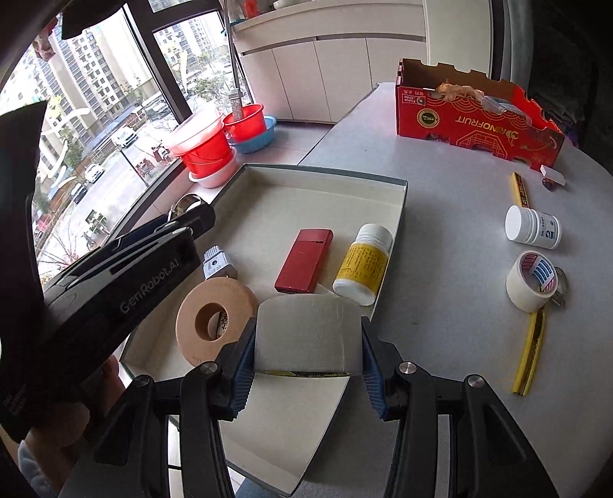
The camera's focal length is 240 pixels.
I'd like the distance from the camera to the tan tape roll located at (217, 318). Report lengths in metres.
0.196m from the camera.
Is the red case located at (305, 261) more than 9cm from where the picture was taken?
Yes.
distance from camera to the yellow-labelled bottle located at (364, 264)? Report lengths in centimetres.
Its depth is about 17.1cm.
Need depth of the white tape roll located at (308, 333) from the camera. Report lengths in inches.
The camera is 3.2in from the white tape roll located at (308, 333).
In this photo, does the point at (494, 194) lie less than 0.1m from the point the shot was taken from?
No.
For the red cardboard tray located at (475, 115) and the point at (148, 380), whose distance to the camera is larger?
The red cardboard tray located at (475, 115), it's more distant.
